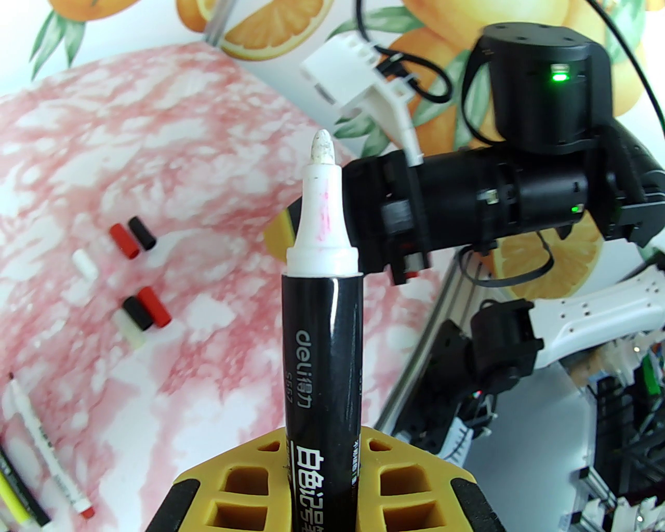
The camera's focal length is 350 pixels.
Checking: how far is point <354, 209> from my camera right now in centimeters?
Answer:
About 18.3 cm.
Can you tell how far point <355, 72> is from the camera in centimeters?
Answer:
About 17.5 cm.
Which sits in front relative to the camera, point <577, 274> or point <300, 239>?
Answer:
Point <300, 239>.
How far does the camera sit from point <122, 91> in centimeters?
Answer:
About 42.1 cm.
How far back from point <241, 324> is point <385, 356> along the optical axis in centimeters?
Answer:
About 6.5 cm.
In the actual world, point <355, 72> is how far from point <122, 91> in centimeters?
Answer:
About 44.1 cm.
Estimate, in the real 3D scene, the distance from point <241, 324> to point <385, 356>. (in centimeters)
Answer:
About 17.2 cm.
